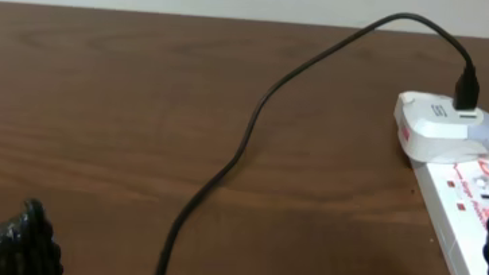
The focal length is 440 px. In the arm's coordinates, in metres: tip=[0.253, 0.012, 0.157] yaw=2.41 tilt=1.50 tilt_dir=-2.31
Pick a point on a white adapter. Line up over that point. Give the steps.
White adapter: at (447, 136)
Where the gripper would land: below the picture
Offset right in the picture: about 0.140 m
Offset up in the picture: about 0.197 m
Picture right, in the arm's axes = (cos(yaw), sin(yaw)) = (cos(2.41), sin(2.41)) = (-0.744, 0.668)
Picture up, in the arm's axes = (-sin(yaw), cos(yaw)) = (-0.668, -0.744)
Move = offset right * picture right + offset up * picture up = 0.140 * (-0.744, 0.668) + 0.197 * (-0.668, -0.744) = (-0.236, -0.053) m
Goal = tip + move = (0.253, 0.012) + (-0.236, -0.053) = (0.017, -0.041) m
Length of the move = sqrt((-0.236)^2 + (-0.053)^2) = 0.242 m
Already lined up (within 0.02 m)? 0.242 >= 0.02, so no
